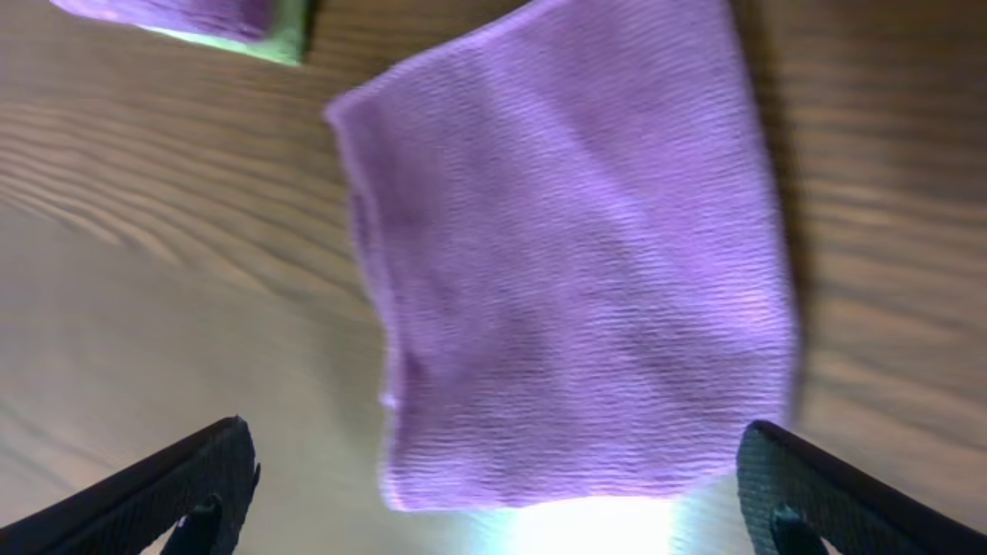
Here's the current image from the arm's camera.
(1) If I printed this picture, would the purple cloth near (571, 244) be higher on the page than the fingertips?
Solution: Yes.
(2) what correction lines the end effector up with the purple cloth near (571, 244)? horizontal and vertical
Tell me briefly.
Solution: Needs 2.8 centimetres right and 0.9 centimetres up to point at the purple cloth near (571, 244).
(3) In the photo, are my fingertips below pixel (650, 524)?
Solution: No.
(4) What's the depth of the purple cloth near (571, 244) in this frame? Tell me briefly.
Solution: Maybe 17.2 centimetres.
